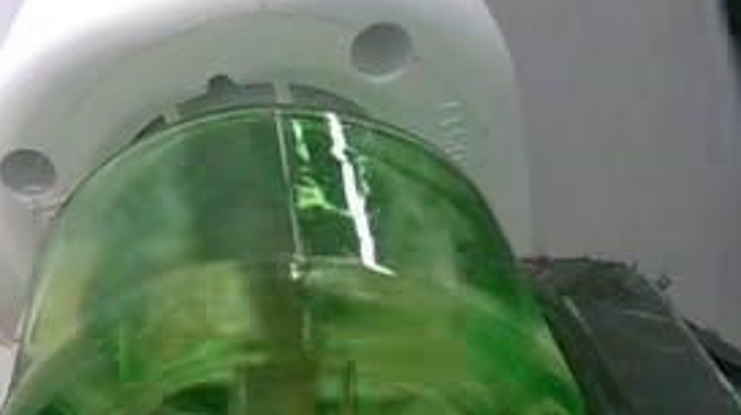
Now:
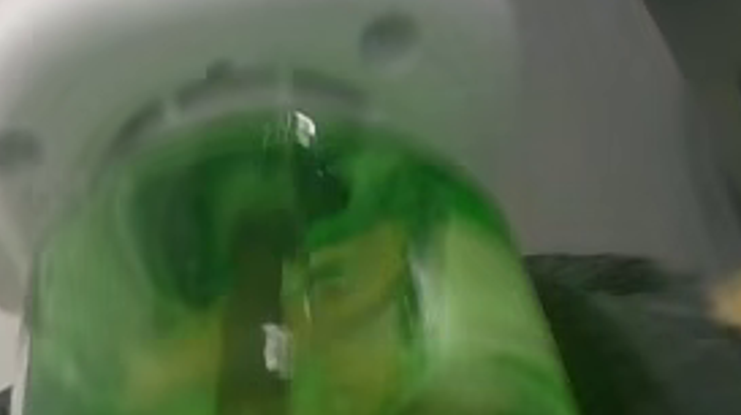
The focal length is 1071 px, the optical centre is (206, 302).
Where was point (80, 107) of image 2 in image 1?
moved
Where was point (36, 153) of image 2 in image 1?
moved
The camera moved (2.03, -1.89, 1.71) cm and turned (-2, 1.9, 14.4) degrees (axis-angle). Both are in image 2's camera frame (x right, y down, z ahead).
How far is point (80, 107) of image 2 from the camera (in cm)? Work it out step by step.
In image 1: it moved, so can't triangulate
Depth ≈ 9.8 cm
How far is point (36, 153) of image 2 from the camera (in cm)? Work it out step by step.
In image 1: it moved, so can't triangulate
Depth ≈ 10.1 cm
